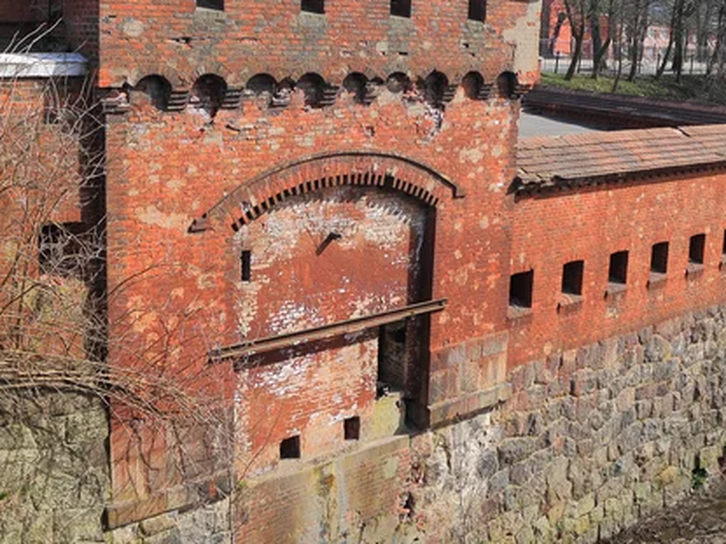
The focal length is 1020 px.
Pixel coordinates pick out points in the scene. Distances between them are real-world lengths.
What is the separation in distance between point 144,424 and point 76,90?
2720mm

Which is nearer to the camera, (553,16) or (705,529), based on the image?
(705,529)

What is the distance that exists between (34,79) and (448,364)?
520 centimetres

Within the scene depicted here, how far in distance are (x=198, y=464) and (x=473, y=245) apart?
365cm

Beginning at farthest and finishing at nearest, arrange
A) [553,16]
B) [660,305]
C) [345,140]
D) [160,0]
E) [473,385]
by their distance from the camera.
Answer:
1. [553,16]
2. [660,305]
3. [473,385]
4. [345,140]
5. [160,0]

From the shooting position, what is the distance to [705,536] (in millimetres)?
13241

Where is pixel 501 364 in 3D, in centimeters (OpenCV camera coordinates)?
(153, 102, 1125)

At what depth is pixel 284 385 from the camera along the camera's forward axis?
9.56 metres

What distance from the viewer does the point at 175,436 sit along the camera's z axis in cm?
856

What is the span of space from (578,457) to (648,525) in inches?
71.5

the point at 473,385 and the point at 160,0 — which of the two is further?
the point at 473,385

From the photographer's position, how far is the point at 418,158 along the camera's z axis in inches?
386

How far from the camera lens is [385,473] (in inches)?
410

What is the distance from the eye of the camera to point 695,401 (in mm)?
14296

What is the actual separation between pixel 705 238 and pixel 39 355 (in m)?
9.51

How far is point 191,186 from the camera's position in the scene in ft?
26.9

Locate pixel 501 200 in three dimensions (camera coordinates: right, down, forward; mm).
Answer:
(1457, -756, 10712)

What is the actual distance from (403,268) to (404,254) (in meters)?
0.14

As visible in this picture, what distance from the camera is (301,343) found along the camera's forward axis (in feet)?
31.4

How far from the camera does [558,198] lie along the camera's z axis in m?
11.5

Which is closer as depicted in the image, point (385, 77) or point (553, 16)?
point (385, 77)

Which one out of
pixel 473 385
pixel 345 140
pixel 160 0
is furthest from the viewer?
pixel 473 385

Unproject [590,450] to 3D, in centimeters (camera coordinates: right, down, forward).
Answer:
(284, 223, 1273)
